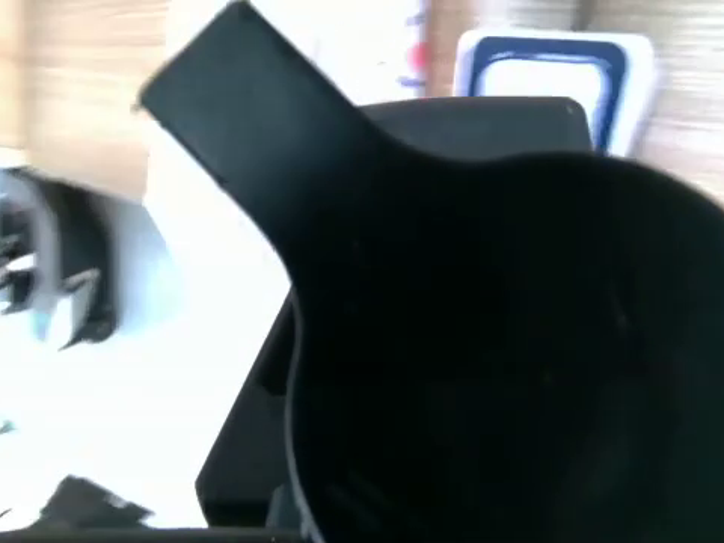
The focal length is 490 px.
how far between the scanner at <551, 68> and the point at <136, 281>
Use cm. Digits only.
178.3
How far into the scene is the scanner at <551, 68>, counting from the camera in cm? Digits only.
24.6
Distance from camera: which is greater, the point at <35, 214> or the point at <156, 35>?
point at <35, 214>
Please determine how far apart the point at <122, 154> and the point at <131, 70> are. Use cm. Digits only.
9.4
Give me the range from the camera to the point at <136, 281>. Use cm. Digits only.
177.8
